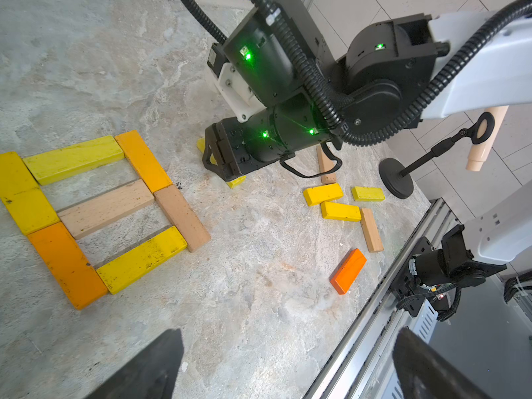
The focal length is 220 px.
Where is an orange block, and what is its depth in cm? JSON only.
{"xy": [78, 279], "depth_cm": 22.5}
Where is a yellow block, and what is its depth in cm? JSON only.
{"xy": [54, 165], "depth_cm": 25.2}
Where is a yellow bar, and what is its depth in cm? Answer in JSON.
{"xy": [127, 268], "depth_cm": 24.6}
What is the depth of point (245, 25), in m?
0.167
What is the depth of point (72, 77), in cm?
31.3
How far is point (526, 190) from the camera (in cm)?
29.7
